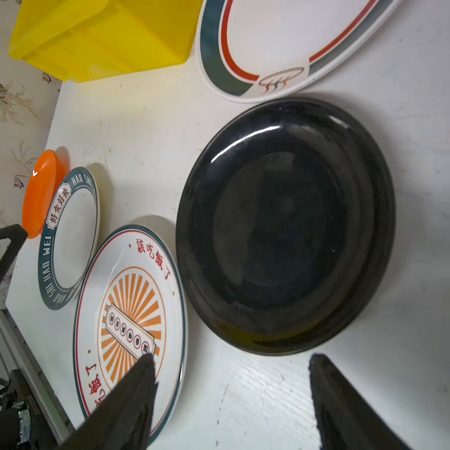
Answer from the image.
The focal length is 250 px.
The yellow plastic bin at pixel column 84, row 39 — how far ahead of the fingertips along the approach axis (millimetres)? 269 millimetres
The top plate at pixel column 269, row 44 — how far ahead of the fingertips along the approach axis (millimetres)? 179 millimetres
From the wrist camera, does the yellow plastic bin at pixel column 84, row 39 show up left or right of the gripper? Left
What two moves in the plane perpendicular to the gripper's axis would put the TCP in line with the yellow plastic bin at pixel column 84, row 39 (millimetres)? Left: 155 millimetres, up: 131 millimetres
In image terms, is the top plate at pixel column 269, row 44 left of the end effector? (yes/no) No
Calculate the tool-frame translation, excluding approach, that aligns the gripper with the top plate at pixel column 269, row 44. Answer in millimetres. Right: 34 millimetres, up: 116 millimetres
